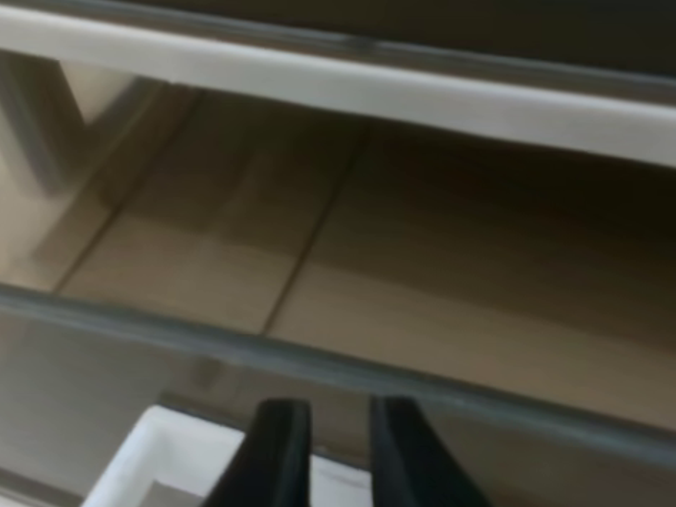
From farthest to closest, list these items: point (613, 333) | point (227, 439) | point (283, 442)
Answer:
point (613, 333) > point (227, 439) > point (283, 442)

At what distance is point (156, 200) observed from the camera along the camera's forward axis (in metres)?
0.282

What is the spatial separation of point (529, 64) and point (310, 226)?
13.0 centimetres

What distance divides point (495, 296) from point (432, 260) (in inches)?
0.85

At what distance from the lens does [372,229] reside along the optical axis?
267 millimetres

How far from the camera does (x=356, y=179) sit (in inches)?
11.07

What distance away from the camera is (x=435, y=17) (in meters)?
0.151

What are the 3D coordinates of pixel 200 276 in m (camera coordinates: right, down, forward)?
(-0.041, 0.007, 0.262)

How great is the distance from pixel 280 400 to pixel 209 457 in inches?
1.51

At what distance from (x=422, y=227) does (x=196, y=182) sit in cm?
7.7

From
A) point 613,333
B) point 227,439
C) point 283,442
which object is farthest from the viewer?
point 613,333

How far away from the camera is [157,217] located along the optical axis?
278mm

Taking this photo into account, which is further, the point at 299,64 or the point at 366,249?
the point at 366,249

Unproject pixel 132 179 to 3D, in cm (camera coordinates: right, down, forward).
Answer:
(-6.9, -2.5, 28.9)

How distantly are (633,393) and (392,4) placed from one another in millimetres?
124

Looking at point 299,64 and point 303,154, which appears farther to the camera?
point 303,154

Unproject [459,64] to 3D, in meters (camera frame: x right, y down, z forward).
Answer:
(0.021, -0.033, 0.154)

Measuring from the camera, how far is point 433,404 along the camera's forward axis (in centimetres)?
12.2

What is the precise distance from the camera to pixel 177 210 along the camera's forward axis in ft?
0.916

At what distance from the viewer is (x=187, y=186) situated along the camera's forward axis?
0.286m

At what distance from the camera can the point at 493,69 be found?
152 millimetres

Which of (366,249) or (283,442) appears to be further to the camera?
(366,249)

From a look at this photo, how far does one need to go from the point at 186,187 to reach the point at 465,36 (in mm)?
153
